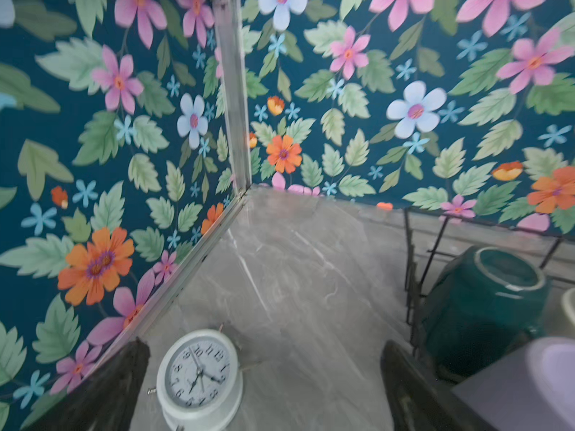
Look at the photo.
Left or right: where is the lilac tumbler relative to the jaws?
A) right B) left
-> A)
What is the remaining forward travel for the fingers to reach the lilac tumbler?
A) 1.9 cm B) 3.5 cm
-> A)
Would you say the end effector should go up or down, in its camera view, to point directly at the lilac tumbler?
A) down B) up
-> A)
